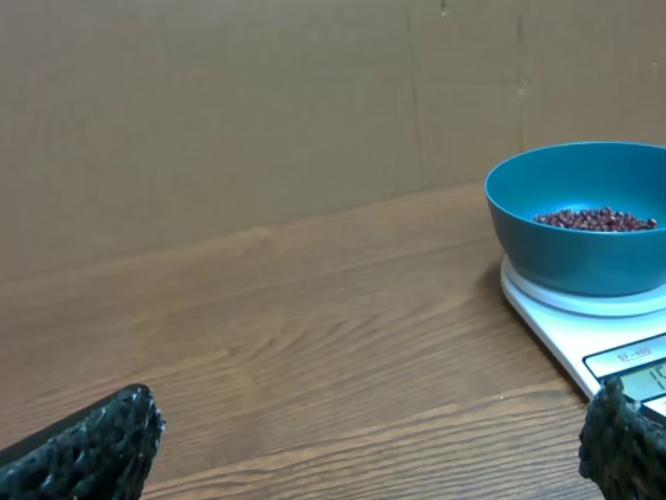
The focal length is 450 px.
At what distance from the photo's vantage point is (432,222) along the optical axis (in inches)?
20.92

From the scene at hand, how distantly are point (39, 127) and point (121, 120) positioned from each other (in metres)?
0.090

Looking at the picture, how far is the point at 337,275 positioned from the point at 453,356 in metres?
0.170

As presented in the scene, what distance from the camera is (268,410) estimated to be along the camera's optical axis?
1.085ft

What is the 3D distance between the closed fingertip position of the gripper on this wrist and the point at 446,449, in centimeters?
20.6

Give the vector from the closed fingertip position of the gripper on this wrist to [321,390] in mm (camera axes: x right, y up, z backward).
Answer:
(-17, -70, -241)

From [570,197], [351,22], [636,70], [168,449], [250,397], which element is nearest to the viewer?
[168,449]

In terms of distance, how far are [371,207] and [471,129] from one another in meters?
0.172

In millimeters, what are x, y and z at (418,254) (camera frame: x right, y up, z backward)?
(92, -5, -477)

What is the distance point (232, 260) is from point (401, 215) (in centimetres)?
21.4

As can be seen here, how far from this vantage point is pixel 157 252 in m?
0.616

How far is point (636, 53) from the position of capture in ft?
1.851

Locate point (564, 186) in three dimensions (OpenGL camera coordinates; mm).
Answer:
(213, 58, -395)

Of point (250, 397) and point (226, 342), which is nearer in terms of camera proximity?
point (250, 397)

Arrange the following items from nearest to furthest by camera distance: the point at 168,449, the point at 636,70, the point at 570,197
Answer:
the point at 168,449
the point at 570,197
the point at 636,70

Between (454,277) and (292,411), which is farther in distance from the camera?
(454,277)

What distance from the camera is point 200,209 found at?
61.1cm

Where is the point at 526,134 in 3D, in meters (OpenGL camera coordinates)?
(0.269, 0.161, -0.601)

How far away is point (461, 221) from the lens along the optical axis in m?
0.520

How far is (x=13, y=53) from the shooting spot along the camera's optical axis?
52.1 cm

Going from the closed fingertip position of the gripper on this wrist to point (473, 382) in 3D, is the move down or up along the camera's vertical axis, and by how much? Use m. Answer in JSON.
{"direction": "down", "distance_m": 0.060}

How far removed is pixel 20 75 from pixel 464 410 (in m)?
0.576

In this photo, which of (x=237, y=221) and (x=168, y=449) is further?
(x=237, y=221)

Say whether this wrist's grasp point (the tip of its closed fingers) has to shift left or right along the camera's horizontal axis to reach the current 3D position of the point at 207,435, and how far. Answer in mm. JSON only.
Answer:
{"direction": "left", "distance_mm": 96}

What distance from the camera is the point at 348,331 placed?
389mm

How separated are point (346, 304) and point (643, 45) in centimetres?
53.5

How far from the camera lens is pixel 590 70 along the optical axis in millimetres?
571
